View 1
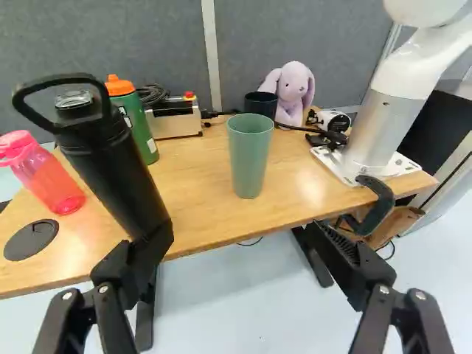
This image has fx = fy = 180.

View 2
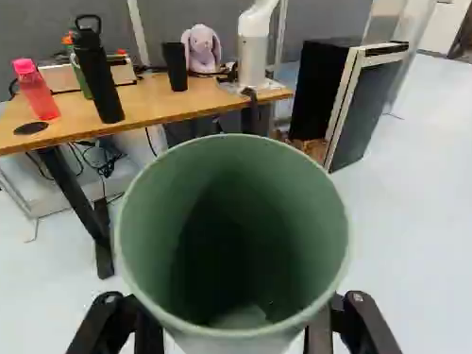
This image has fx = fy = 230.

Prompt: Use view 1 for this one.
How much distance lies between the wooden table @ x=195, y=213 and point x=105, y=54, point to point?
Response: approx 624 millimetres

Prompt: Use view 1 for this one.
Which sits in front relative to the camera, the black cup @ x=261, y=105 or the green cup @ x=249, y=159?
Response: The green cup is closer to the camera.

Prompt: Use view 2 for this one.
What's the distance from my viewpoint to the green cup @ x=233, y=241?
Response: I'd estimate 158 millimetres.

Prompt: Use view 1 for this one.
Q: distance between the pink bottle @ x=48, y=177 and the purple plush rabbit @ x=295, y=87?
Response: About 660 millimetres, straight-line.

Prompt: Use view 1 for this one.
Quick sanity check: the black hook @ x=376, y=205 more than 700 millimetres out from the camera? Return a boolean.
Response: false

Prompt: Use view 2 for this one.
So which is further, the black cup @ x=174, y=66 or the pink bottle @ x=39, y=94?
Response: The black cup is deeper.

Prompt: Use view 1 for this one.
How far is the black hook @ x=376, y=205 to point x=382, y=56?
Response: Estimated: 895 millimetres.

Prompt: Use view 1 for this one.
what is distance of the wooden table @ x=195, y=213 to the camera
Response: Around 372 millimetres.

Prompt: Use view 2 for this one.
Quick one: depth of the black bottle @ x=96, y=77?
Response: I'd say 629 millimetres.

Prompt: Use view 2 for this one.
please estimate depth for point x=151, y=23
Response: The depth is 1129 millimetres.

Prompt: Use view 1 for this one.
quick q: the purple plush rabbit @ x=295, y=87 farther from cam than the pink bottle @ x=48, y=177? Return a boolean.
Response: true

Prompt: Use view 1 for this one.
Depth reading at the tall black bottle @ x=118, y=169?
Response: Roughly 195 millimetres.

